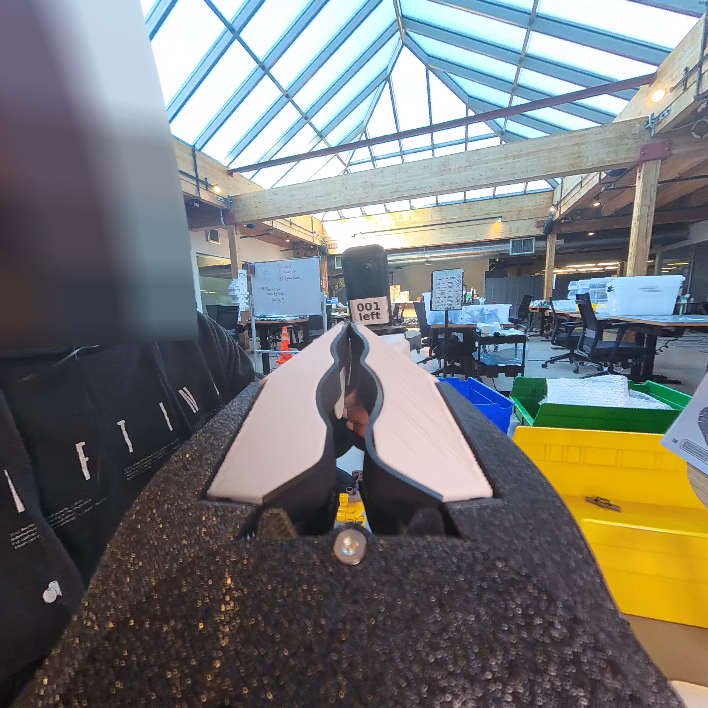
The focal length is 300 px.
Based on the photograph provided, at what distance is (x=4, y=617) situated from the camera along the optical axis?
0.202 metres

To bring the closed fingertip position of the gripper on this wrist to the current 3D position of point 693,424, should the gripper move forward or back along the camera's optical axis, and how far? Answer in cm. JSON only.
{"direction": "forward", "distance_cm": 9.4}

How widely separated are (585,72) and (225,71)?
18.406 ft

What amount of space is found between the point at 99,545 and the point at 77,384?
14.3 centimetres

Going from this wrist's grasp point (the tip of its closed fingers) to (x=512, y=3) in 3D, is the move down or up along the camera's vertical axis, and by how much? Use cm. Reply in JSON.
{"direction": "up", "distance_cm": 483.9}

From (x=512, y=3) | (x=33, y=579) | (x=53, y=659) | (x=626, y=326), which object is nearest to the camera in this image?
(x=53, y=659)

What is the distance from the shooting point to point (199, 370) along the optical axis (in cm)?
39.3

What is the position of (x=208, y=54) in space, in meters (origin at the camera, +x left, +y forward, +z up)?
(2.078, 4.233, 4.264)

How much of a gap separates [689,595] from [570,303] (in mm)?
5900

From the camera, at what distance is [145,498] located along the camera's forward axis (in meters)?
0.063

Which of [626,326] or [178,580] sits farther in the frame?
[626,326]

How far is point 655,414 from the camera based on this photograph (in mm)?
516

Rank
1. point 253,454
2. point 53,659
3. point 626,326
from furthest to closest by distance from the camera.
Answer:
point 626,326 → point 253,454 → point 53,659

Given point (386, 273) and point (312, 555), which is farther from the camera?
point (386, 273)

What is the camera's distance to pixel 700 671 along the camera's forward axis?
0.773 feet

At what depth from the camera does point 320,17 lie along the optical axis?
14.060 ft

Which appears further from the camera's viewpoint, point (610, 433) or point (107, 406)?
point (610, 433)

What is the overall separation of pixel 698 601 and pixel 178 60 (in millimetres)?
6434

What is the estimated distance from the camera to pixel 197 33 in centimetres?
395.1

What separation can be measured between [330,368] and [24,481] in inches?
10.75

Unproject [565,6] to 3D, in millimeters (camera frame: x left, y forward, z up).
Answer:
(-2811, 3949, 4620)

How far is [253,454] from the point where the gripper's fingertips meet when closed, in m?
0.093

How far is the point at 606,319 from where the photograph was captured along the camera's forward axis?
3.218m

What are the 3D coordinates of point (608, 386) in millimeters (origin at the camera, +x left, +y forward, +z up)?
(-537, 625, -69)

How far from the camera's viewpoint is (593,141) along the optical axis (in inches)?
172.49

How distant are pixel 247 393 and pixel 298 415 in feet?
0.065

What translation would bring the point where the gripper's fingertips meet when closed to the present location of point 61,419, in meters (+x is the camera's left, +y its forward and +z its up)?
(0.245, 0.096, -0.069)
